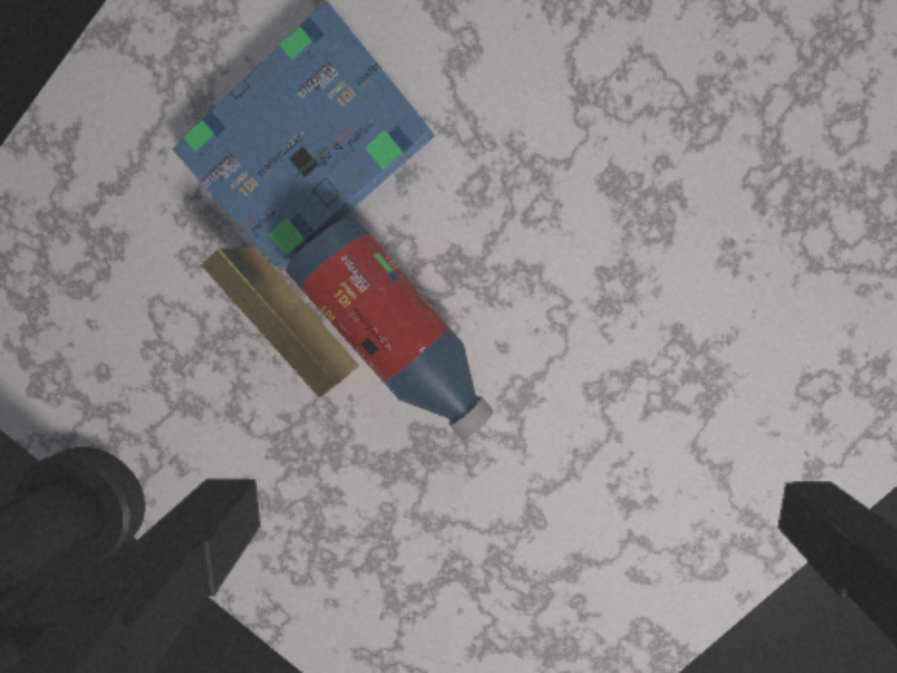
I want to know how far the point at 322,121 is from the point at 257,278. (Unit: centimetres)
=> Roughly 11 cm.
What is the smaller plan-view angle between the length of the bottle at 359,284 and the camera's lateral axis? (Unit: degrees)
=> Roughly 49 degrees.
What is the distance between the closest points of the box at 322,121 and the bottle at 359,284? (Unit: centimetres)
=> Roughly 1 cm.
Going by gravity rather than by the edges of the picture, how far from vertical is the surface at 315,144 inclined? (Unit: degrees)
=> Roughly 90 degrees.
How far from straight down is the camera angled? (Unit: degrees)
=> Roughly 12 degrees.
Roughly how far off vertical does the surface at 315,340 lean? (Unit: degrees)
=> Roughly 0 degrees.
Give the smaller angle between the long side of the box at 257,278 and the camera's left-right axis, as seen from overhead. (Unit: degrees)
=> Roughly 50 degrees.
